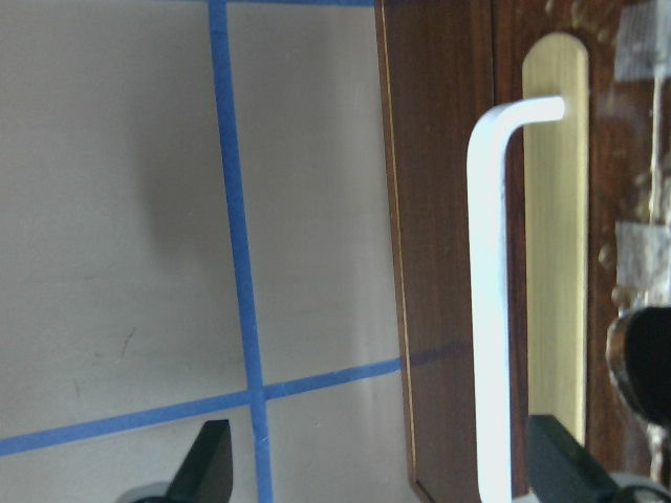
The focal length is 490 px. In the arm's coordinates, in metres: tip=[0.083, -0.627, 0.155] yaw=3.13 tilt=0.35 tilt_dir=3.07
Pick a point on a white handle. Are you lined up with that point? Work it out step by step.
White handle: pixel (486, 305)
Spot straight below the gripper: (272, 313)
Gap right in the picture ≈ 0.046 m
Gap up in the picture ≈ 0.037 m
Picture right, in the arm's axes = (cos(yaw), sin(yaw)) = (cos(3.13), sin(3.13)) = (-1.000, 0.012)
Picture up, in the arm's axes = (-sin(yaw), cos(yaw)) = (-0.012, -1.000)
Move = gap right * picture right + gap up * picture up = 0.046 * (-1.000, 0.012) + 0.037 * (-0.012, -1.000) = (-0.046, -0.036) m
Goal = tip + move = (0.083, -0.627) + (-0.046, -0.036) = (0.037, -0.663) m
Distance to move = sqrt((-0.046)^2 + (-0.036)^2) = 0.058 m
Lined up (within 0.02 m)? 0.058 >= 0.02, so no
